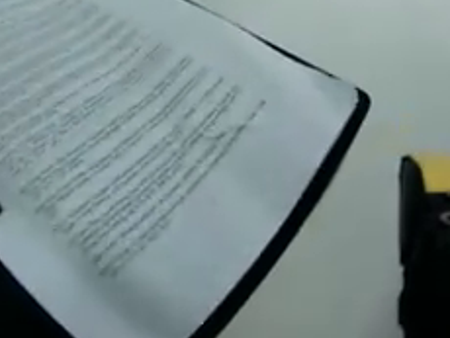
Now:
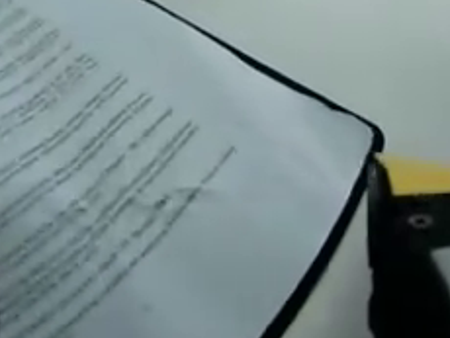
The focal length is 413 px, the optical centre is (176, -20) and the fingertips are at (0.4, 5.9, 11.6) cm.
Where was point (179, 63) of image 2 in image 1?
[225, 48]
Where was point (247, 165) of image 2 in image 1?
[273, 109]
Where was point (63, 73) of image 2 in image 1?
[146, 57]
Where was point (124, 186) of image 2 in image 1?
[196, 126]
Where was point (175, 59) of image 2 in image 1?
[222, 46]
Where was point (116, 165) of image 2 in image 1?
[190, 113]
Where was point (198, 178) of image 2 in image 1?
[244, 119]
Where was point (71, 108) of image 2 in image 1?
[155, 79]
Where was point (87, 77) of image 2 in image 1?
[164, 59]
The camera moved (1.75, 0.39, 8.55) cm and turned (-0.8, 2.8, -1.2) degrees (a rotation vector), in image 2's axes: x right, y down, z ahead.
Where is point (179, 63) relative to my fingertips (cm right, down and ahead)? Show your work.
In image 1: (225, 48)
Lens distortion: too large to triangulate
Depth by eye: about 18.7 cm
Right of the camera = (x - centre x) * depth / focal length = (179 - 176) * 18.7 / 413 = 0.1 cm
Down from the camera = (y - centre y) * depth / focal length = (63 - (-20)) * 18.7 / 413 = 3.8 cm
Offset = (right, down, depth) - fingertips = (0.1, 3.8, 18.7) - (0.4, 5.9, 11.6) = (-0.3, -2.1, 7.1) cm
Would the fingertips close on that exact spot? no
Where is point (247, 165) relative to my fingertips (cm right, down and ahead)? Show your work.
In image 1: (273, 109)
Lens distortion: large, but it mostly cancels out here
Corrected for the turn = (273, 109) rotated by (0.8, -2.8, 1.2) degrees = (249, 103)
Shift in y = 103 - 165 = -62 px
Pixels from centre = 103 - (-20) = 123 px
Depth = (focal length * move down - pixels from centre * move ahead) / shift = (413 * 0.39 - 123 * 8.55) / (-62) = (161.07 - 1051.65) / (-62) = -890.58 / (-62) = 14.4 cm
Right of the camera: about 2.7 cm
Down from the camera: about 7.0 cm
Offset = (right, down, depth) - fingertips = (2.7, 7.0, 14.4) - (0.4, 5.9, 11.6) = (2.3, 1.1, 2.8) cm
Would the fingertips close on that exact spot? no
